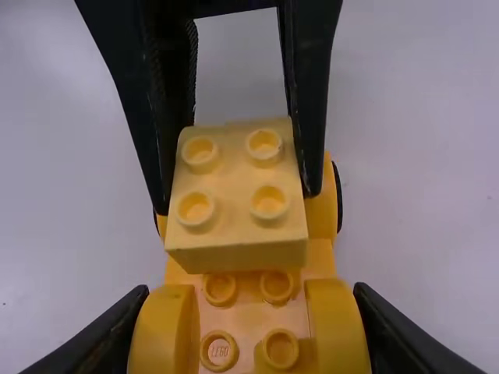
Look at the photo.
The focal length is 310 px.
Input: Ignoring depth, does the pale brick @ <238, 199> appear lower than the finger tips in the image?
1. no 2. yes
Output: 1
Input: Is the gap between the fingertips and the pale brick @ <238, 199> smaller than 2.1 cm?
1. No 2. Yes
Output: 1
